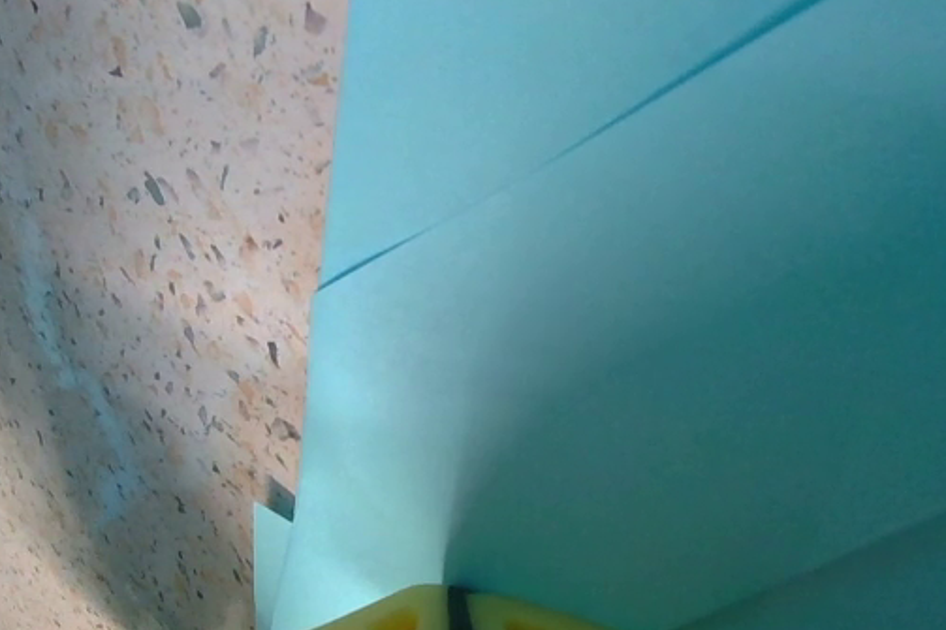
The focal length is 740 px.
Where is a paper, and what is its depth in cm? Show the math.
Position in the image: (743, 341)
Opposite edges: (591, 143), (833, 559)
Apparent span = √((833 - 591)² + (559 - 143)²) = 481 px
Real span ≈ 3.9 cm
Depth = focal length · real span / apparent span = 740 · 3.9 / 481 = 6.0 cm
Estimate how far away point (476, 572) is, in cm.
8.8
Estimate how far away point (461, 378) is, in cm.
7.9
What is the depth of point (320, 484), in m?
0.10
